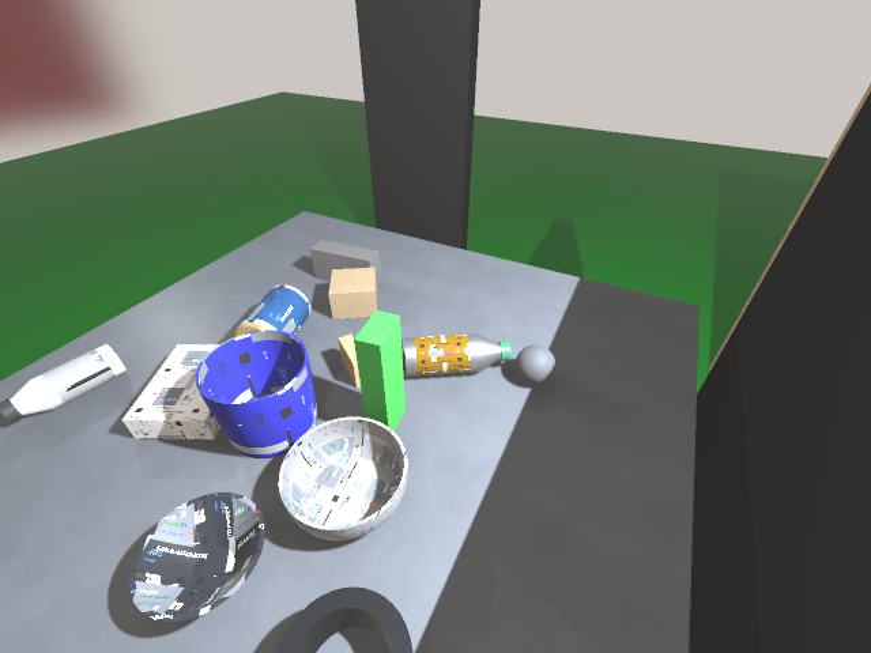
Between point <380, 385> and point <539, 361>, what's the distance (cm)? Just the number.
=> 23.1
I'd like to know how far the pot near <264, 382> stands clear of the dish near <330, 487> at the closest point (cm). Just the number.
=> 2.6
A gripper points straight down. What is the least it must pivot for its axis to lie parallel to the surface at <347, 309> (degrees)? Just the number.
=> 0
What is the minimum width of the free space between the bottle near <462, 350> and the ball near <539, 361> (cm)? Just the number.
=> 0.8
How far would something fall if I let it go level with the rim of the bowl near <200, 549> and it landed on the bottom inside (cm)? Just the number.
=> 3.9
